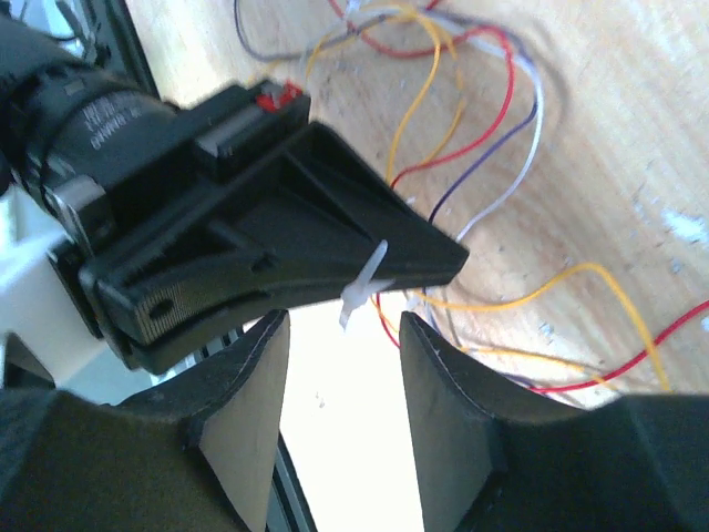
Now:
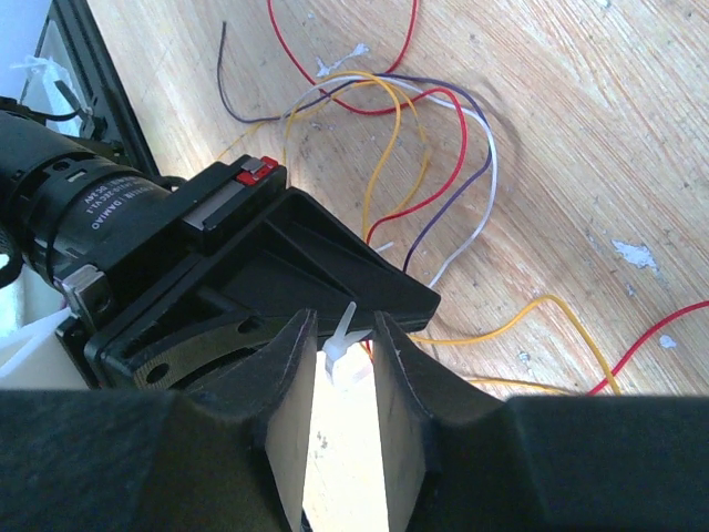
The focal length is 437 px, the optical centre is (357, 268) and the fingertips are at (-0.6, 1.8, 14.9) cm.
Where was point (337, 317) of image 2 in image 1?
[360, 263]
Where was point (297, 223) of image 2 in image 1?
[319, 161]
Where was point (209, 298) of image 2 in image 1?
[221, 232]
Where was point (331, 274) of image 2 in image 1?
[354, 218]
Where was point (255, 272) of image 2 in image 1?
[271, 208]
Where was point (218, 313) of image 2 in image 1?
[230, 248]
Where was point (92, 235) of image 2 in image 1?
[92, 153]
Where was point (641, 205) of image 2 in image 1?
[702, 173]
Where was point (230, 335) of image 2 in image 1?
[243, 273]
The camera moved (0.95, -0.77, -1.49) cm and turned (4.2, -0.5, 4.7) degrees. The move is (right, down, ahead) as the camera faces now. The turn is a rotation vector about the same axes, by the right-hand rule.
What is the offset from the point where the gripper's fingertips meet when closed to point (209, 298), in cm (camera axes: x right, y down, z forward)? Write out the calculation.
Match in image 1: (221, 232)
Lens distortion: small
Corrected for the turn = (221, 232) rotated by (-4.2, 0.5, -4.7) degrees = (224, 275)
Shift in y = 275 - 298 = -23 px
Pixels from centre = 275 - 268 = 7 px
Depth = (focal length * move down - pixels from centre * move ahead) / shift = (437 * (-0.77) - 7 * (-1.49)) / (-23) = (-336.49 - (-10.43)) / (-23) = -326.06 / (-23) = 14.2 cm
Right of the camera = (x - centre x) * depth / focal length = (209 - 357) * 14.2 / 437 = -4.8 cm
Down from the camera = (y - centre y) * depth / focal length = (298 - 268) * 14.2 / 437 = 1.0 cm
Offset = (right, down, depth) - fingertips = (-4.8, 1.0, 14.2) - (-0.6, 1.8, 14.9) = (-4.2, -0.8, -0.7) cm
Is that point where the fingertips would close? maybe
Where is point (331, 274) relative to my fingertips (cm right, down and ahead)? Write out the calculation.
Match in image 1: (354, 218)
Lens distortion: small
Corrected for the turn = (354, 218) rotated by (-4.2, 0.5, -4.7) degrees = (355, 250)
Shift in x = 355 - 331 = 24 px
Pixels from centre = 355 - 357 = -2 px
Depth = (focal length * move right - pixels from centre * move ahead) / shift = (437 * 0.95 - (-2) * (-1.49)) / 24 = (415.15 - 2.98) / 24 = 412.17 / 24 = 17.2 cm
Right of the camera = (x - centre x) * depth / focal length = (331 - 357) * 17.2 / 437 = -1.0 cm
Down from the camera = (y - centre y) * depth / focal length = (274 - 268) * 17.2 / 437 = 0.2 cm
Offset = (right, down, depth) - fingertips = (-1.0, 0.2, 17.2) - (-0.6, 1.8, 14.9) = (-0.4, -1.6, 2.3) cm
Is that point where the fingertips would close? no
